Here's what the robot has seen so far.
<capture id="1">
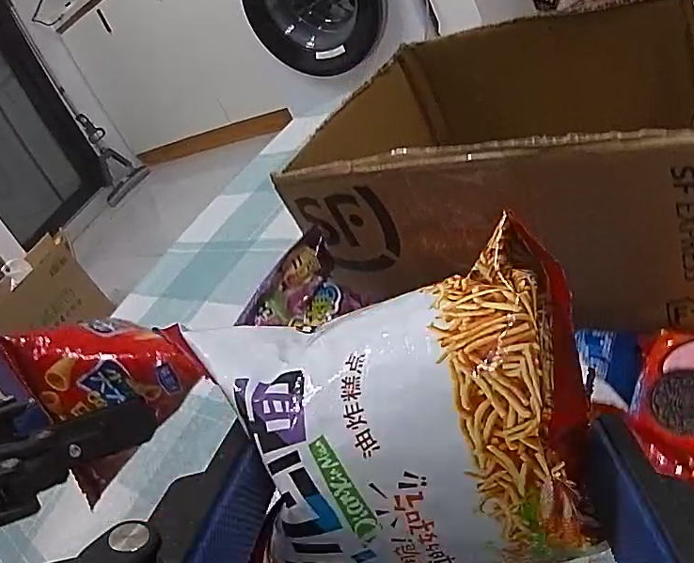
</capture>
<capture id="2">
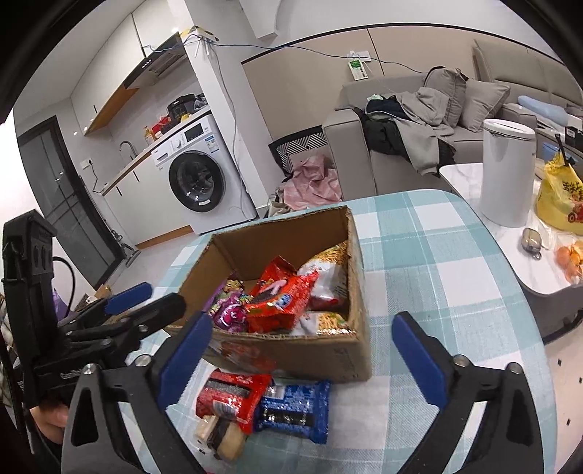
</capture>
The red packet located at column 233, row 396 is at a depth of 18.9 cm.
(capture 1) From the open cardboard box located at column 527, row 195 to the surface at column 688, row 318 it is 9.1 cm.
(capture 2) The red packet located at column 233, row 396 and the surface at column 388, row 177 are 135.3 cm apart.
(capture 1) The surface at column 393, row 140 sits 37.0 cm from the camera.
